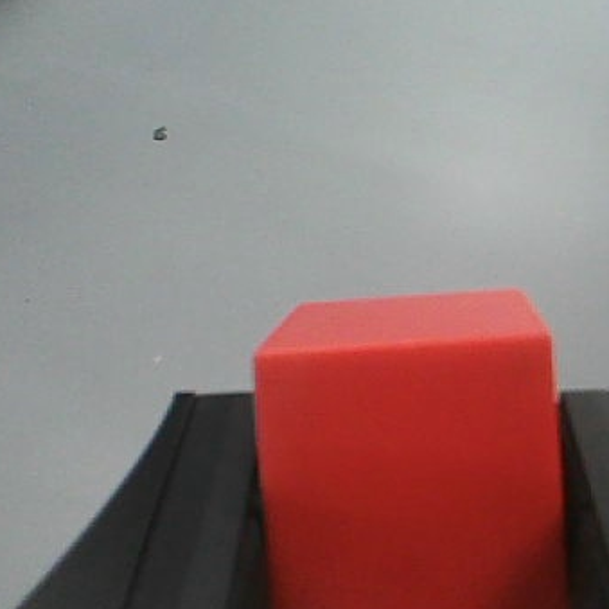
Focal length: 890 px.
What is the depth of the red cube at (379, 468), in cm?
9.9
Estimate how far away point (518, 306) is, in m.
0.11
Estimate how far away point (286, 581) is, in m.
0.10
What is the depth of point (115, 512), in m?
0.09
